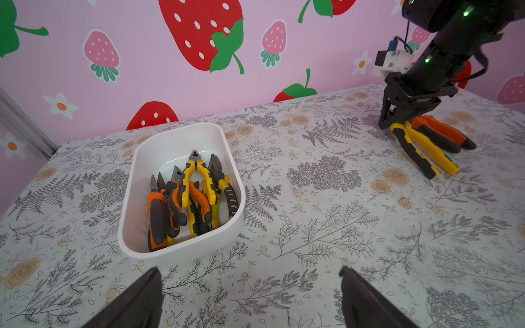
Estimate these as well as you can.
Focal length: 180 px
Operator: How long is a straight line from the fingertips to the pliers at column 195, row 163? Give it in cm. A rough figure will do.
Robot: ~28 cm.
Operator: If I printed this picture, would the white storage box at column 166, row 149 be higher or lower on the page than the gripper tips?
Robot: Higher.
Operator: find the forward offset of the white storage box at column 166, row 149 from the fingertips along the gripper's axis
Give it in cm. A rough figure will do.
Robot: ~28 cm.
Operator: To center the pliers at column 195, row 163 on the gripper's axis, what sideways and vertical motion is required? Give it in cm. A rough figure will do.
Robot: 11 cm left; 6 cm down.
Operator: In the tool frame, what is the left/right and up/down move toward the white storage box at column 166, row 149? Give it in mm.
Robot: 178 mm left; 43 mm down.
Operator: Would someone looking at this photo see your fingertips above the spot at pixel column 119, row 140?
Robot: No.
